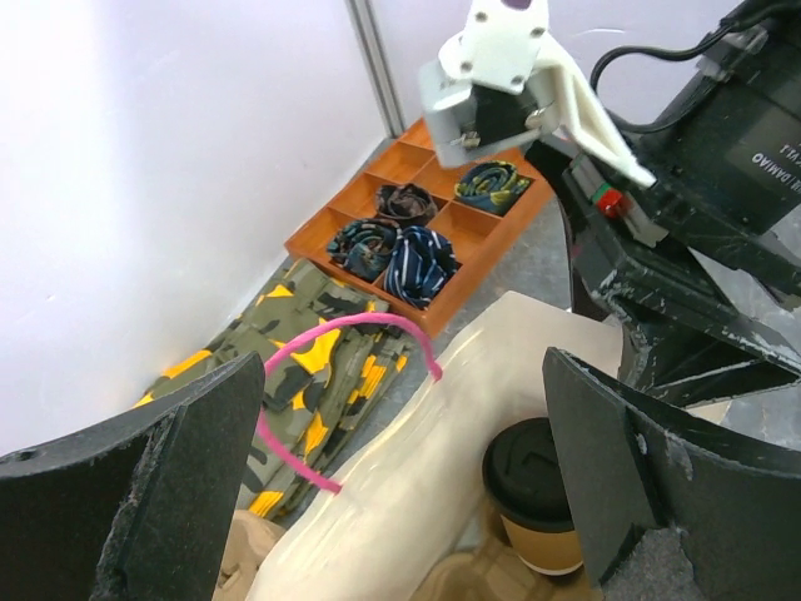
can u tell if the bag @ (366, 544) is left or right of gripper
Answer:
Left
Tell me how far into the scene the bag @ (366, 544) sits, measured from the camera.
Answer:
28.3 cm
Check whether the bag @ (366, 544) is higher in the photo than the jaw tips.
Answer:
No
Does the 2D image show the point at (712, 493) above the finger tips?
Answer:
No
